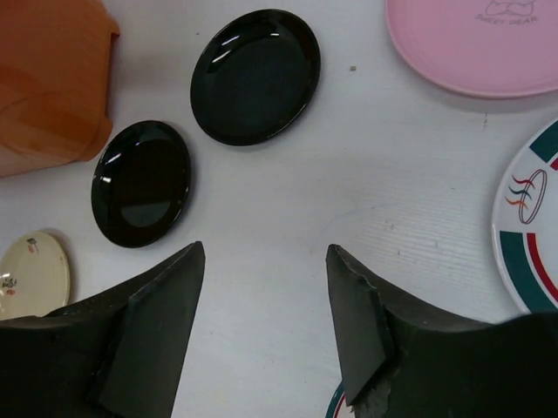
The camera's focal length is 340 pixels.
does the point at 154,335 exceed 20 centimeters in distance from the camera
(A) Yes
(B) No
B
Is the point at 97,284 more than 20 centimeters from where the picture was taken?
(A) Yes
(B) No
A
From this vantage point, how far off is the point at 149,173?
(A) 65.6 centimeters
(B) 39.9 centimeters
B
